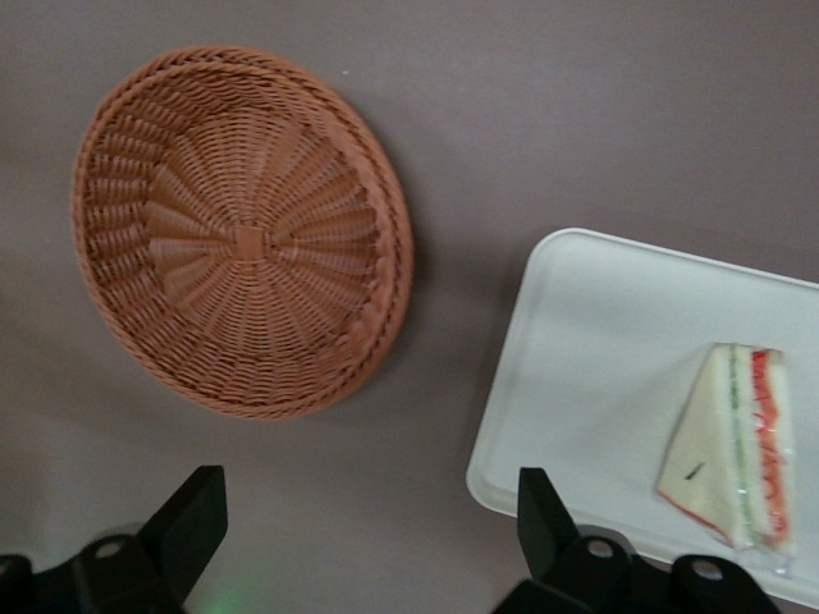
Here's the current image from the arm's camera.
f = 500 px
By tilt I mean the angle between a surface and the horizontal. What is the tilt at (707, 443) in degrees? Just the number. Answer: 78
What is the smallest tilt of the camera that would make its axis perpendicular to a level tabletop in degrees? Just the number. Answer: 20
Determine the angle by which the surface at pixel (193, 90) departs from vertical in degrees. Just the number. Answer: 28
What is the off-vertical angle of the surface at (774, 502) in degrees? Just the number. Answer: 62
